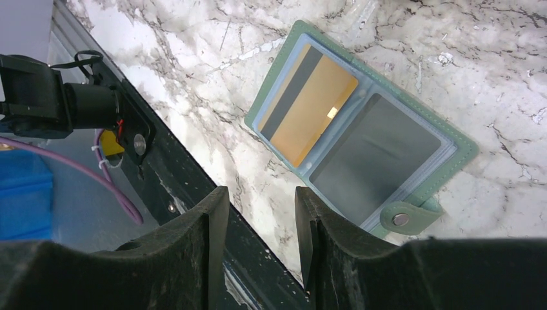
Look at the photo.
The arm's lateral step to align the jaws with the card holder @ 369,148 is 2.9 in right.
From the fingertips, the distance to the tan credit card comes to 4.1 in.
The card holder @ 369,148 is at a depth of 7.8 in.
